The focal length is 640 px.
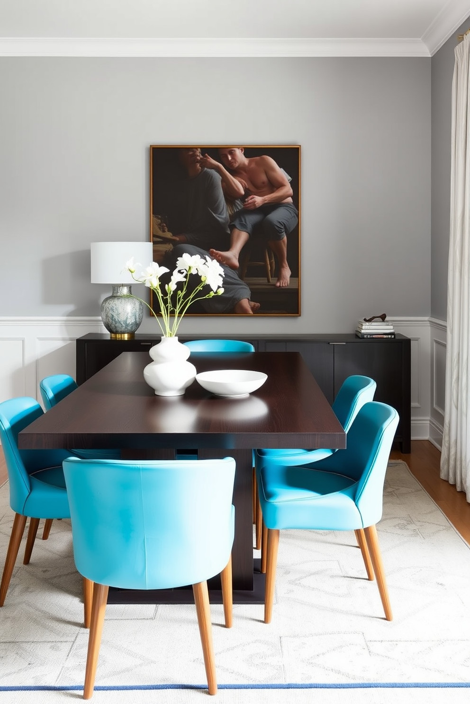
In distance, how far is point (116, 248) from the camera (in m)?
4.41

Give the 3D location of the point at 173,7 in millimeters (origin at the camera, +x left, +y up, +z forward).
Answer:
(399, 2225, 4102)

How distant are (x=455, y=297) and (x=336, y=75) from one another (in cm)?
207

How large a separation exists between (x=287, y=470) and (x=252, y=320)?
8.20 feet

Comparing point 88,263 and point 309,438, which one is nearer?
point 309,438

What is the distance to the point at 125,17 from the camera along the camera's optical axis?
430 cm

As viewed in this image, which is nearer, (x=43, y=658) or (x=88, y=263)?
(x=43, y=658)

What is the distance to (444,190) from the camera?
179 inches

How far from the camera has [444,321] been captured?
4.55 m

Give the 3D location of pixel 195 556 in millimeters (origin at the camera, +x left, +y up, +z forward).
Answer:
(113, -584, 1812)

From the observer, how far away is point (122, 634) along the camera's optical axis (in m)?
2.25

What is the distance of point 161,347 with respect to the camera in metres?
2.51

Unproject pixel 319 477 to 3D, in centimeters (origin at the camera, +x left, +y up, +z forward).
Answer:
(-34, -50, 253)

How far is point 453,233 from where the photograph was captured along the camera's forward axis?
3912mm

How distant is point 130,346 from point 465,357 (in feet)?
7.43

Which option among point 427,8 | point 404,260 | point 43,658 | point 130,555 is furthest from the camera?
point 404,260

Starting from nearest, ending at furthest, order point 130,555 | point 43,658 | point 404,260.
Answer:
point 130,555, point 43,658, point 404,260

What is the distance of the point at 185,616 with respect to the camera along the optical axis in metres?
2.38

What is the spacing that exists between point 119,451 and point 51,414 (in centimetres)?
70

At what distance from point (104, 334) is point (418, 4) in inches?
123

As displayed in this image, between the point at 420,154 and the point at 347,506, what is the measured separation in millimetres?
3472

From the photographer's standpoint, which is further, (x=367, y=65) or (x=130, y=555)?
(x=367, y=65)

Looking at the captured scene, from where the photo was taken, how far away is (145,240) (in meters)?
4.91
